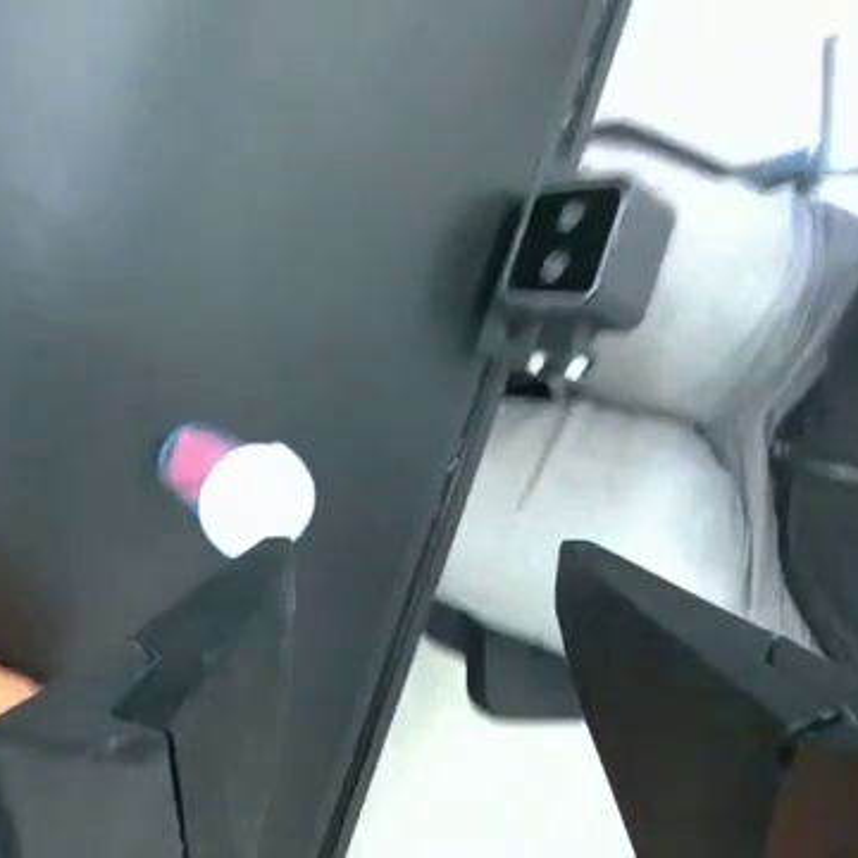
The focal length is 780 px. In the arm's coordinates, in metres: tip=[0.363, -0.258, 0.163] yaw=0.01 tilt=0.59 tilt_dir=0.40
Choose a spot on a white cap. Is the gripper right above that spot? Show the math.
White cap: pixel (234, 496)
Spot straight below the gripper: (193, 467)
Error right in the image ≈ 0.008 m
Error up in the image ≈ -0.006 m
Image right, in the arm's axes = (cos(yaw), sin(yaw)) = (cos(0.01), sin(0.01)) = (1.000, 0.010)
Image up, in the arm's axes = (-sin(yaw), cos(yaw)) = (-0.010, 1.000)
Move = error right * image right + error up * image up = 0.008 * (1.000, 0.010) + (-0.006) * (-0.010, 1.000) = (0.008, -0.006) m
Target = tip + move = (0.363, -0.258) + (0.008, -0.006) = (0.371, -0.264) m
Length of the move = sqrt(0.008^2 + (-0.006)^2) = 0.010 m
Lined up (within 0.02 m)? 0.010 < 0.02, so yes
